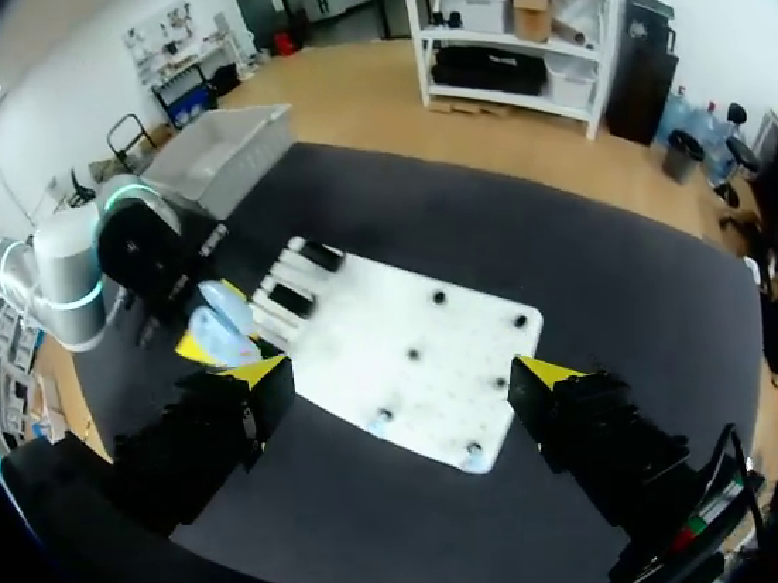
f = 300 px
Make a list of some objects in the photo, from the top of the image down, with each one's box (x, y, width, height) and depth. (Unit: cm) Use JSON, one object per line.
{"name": "white metal shelf", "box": [421, 28, 181, 34], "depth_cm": 116.2}
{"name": "black bag", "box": [432, 47, 114, 48], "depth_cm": 161.1}
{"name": "white storage box", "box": [545, 55, 52, 54], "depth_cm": 134.3}
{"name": "white metal shelf", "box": [429, 83, 163, 40], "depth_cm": 155.0}
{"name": "white storage box", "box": [143, 106, 151, 114], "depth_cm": 53.7}
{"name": "white board", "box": [253, 239, 289, 235], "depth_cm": 25.3}
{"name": "light blue plastic object", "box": [198, 280, 56, 56], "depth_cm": 15.1}
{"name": "light blue plastic object", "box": [189, 306, 72, 61], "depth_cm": 14.8}

